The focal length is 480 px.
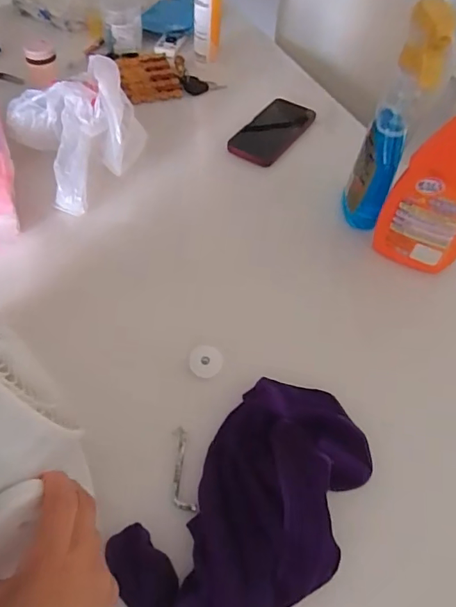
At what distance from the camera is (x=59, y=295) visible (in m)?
0.60

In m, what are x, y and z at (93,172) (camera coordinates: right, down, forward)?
(-0.195, -0.186, 0.681)

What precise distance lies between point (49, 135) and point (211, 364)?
0.41 meters

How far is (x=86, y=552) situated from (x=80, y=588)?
19mm

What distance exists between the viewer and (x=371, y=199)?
2.127 feet

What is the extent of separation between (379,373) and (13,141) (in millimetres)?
590

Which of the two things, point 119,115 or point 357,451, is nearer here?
point 357,451

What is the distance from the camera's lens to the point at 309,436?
445mm

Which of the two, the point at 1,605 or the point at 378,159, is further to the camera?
the point at 378,159

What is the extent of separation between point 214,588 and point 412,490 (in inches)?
9.91

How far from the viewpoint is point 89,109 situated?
2.143 feet

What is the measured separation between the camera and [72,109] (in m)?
0.65

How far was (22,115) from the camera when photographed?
65.6cm

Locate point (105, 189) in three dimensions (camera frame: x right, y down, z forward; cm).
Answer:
(-17.7, -16.3, 68.5)

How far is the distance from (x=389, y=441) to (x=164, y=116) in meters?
0.64

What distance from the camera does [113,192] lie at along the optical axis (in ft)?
2.25

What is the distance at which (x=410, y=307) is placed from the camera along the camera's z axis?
61.8 cm

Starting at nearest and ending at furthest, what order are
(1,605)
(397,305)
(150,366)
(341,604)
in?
1. (1,605)
2. (341,604)
3. (150,366)
4. (397,305)

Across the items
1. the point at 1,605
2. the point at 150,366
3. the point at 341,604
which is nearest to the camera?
the point at 1,605

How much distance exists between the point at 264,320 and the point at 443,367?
0.715ft

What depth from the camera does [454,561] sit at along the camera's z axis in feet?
1.51

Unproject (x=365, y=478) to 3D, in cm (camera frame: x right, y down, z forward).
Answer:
(12.7, 16.5, 45.0)
